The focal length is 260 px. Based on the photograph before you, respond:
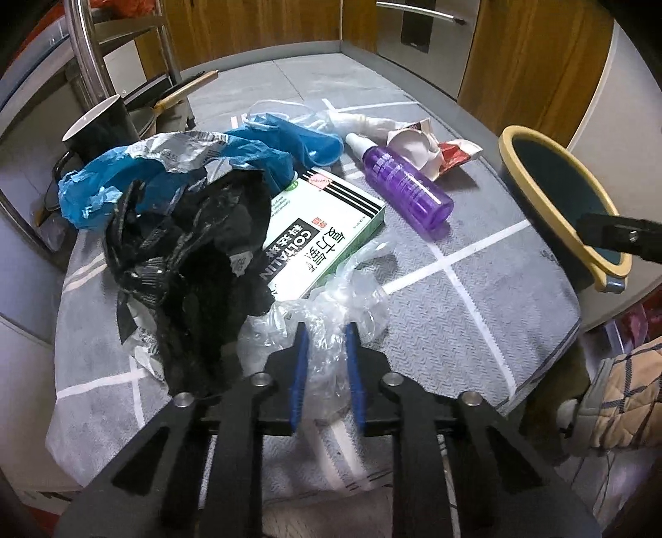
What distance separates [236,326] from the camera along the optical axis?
0.129 metres

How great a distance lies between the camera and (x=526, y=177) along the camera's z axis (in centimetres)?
18.4

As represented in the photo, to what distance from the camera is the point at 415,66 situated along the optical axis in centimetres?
69.4

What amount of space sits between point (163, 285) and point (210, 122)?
34.87 inches

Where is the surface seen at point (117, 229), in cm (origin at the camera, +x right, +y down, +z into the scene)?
(-8.9, -1.8, 7.9)

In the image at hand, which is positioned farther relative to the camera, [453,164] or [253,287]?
[453,164]

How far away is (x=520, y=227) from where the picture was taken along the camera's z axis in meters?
0.193

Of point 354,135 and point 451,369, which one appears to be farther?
point 354,135

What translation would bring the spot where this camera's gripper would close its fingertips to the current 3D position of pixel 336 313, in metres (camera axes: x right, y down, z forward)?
(0.005, -0.013, 0.001)

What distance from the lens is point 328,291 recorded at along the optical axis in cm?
14.3

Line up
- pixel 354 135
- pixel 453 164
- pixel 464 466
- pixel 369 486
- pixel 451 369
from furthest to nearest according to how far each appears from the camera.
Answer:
pixel 354 135, pixel 453 164, pixel 451 369, pixel 369 486, pixel 464 466

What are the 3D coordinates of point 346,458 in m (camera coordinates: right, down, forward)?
(0.011, 0.103, 0.112)

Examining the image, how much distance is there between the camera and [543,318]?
14.9 cm

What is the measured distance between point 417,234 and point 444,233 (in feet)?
0.079

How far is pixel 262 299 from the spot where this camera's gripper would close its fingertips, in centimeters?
4.2

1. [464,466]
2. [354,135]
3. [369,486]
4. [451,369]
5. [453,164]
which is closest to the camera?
[464,466]

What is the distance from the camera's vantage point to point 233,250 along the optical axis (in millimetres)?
114

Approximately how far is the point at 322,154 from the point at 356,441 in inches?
8.17

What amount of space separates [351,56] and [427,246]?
1.539 meters

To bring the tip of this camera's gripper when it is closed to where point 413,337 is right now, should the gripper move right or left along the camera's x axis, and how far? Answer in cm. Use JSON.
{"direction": "right", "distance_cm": 5.4}

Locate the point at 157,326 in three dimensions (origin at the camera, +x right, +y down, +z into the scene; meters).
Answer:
(-0.078, 0.025, 0.096)

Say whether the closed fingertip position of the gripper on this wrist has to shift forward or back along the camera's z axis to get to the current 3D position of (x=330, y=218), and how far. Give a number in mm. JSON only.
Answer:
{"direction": "forward", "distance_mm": 43}

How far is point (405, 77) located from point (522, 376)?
3.636 feet

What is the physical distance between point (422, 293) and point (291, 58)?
161.8cm

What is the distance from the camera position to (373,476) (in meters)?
0.110

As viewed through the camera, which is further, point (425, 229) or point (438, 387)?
point (425, 229)

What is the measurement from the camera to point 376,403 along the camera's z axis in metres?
0.070
